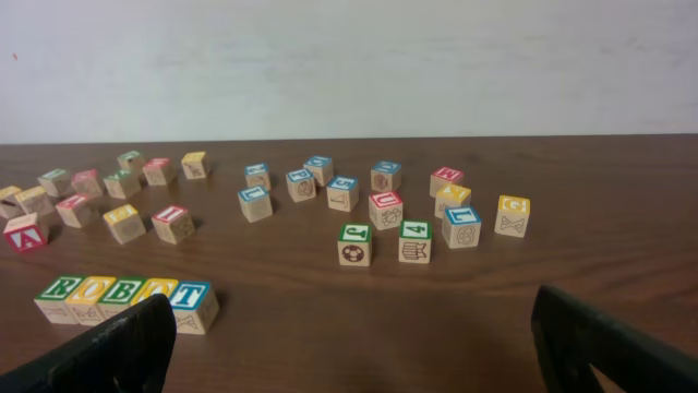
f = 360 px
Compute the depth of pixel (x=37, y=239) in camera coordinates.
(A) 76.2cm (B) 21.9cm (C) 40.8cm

C

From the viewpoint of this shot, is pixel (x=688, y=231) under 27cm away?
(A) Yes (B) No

B

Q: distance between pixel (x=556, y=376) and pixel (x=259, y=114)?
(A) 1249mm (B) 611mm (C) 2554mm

B

